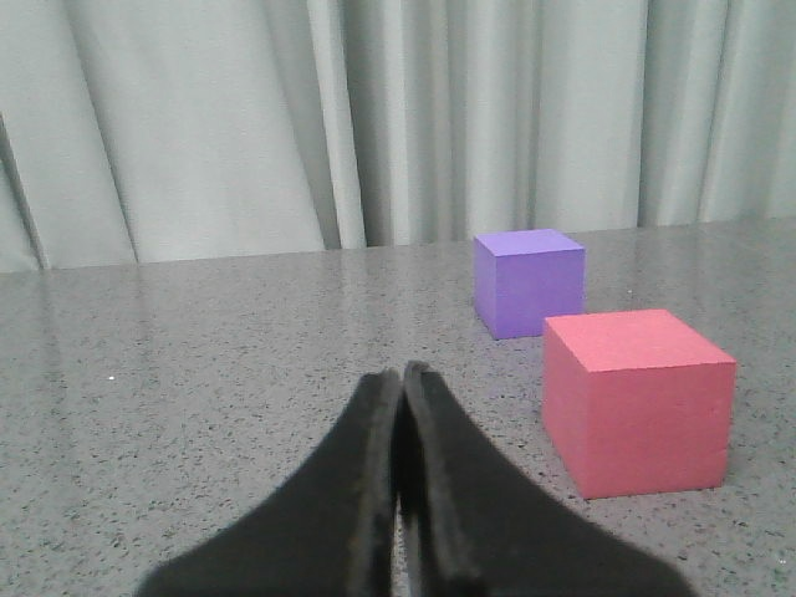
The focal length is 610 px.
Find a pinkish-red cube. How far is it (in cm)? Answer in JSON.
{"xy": [637, 403], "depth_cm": 24.2}
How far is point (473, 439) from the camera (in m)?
0.086
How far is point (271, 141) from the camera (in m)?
0.622
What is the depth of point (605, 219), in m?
0.685
